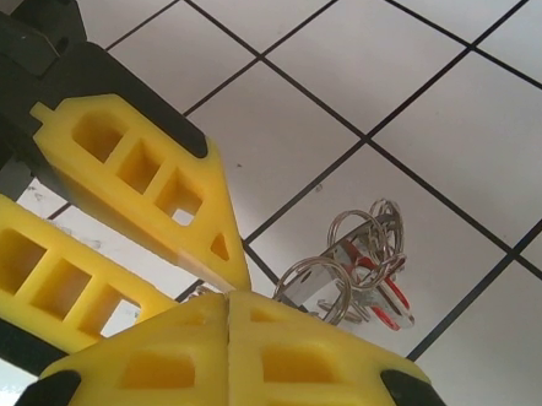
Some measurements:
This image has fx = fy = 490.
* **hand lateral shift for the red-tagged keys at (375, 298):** 7.7 centimeters right
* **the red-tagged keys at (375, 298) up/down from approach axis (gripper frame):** 10.6 centimeters down
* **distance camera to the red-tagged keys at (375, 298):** 24.2 centimeters
